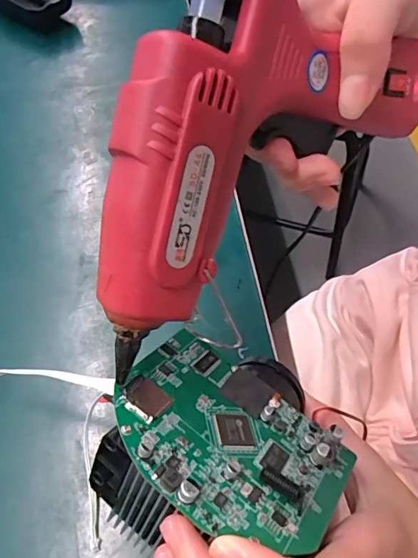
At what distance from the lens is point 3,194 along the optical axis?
33.0cm

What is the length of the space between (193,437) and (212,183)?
0.094 meters

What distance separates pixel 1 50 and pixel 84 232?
243 mm

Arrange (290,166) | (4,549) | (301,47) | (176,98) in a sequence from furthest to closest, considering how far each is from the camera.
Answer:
(4,549) → (290,166) → (301,47) → (176,98)

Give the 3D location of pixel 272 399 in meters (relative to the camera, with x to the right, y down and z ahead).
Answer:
(0.027, 0.052, 0.197)

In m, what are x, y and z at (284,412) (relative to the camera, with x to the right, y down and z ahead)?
(0.032, 0.057, 0.196)

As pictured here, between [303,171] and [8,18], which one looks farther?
[8,18]

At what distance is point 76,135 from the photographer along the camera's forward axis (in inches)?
14.44

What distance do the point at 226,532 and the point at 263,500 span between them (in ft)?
0.065

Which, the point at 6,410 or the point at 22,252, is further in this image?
the point at 22,252

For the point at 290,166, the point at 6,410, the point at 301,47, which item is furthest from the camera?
the point at 6,410

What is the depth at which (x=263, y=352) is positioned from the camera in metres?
0.274

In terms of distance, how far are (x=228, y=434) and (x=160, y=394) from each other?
0.101 feet

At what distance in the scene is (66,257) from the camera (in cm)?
30.5

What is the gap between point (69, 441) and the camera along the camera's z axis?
244 mm

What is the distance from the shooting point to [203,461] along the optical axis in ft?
0.540

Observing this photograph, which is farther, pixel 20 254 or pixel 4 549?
pixel 20 254

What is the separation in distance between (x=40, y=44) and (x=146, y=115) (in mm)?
367

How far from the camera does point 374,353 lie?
0.369m

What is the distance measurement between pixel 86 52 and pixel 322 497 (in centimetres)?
41.3

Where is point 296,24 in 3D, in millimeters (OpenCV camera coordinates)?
(31, -90, 164)

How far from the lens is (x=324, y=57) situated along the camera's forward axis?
0.174 metres

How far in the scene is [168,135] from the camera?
0.144m
